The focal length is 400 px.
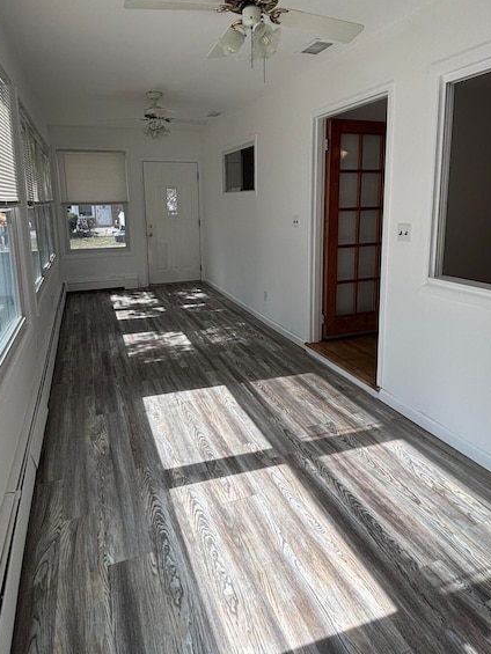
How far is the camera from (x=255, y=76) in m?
3.42

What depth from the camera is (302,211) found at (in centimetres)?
372

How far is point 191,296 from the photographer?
595 centimetres

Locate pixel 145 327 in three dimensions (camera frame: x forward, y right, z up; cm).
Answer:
(471, -118, 4)

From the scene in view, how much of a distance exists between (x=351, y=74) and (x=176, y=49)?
1.33 m

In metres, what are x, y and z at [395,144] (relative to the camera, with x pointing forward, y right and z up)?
(2.54, 0.98, 1.22)

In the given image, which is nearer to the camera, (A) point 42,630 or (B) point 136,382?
(A) point 42,630

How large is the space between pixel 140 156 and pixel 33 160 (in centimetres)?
262

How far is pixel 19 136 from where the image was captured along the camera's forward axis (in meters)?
2.63

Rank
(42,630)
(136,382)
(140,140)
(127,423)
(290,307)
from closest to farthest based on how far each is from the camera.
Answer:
(42,630) < (127,423) < (136,382) < (290,307) < (140,140)

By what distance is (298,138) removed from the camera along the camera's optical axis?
11.8ft

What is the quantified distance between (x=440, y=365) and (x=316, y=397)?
0.91 metres

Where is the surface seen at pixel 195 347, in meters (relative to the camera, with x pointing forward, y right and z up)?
(4.08, -0.51, -0.17)

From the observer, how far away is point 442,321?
98.2 inches

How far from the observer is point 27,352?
2409mm

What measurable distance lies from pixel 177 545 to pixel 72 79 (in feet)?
12.5

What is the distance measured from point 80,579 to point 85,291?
16.6 feet

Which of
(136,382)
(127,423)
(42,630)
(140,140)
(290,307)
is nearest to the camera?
(42,630)

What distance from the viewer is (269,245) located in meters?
4.48

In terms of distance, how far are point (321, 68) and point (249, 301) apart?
283 cm

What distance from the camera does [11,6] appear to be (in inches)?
78.5

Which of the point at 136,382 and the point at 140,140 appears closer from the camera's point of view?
the point at 136,382

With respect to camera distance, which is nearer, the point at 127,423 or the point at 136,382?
the point at 127,423
